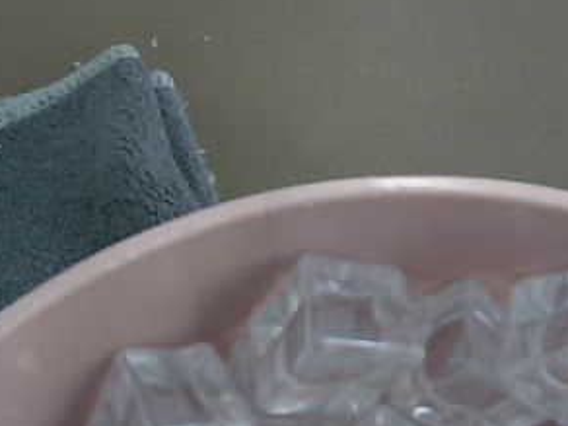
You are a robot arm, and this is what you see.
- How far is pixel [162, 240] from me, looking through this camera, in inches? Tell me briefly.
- From the viewpoint of this photo, pixel [162, 240] is 5.5 inches away.
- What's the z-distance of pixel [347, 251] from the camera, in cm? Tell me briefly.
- Looking through the camera, pixel [347, 251] is about 15.0 centimetres away.
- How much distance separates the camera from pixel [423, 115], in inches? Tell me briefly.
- The distance from the camera to pixel [423, 115] is 10.3 inches.
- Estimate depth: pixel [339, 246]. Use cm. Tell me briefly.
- The camera sees pixel [339, 246] at a depth of 14.9 centimetres.
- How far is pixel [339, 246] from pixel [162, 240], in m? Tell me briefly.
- Between pixel [339, 246] and pixel [162, 240], the distance is 0.029 metres.
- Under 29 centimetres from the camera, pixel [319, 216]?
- yes
